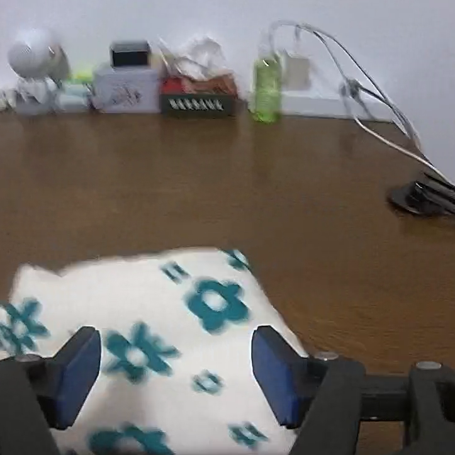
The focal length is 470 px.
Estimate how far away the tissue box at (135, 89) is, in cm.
59.1
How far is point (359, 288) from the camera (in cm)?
28.3
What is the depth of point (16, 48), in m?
0.68
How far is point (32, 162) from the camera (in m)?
0.45
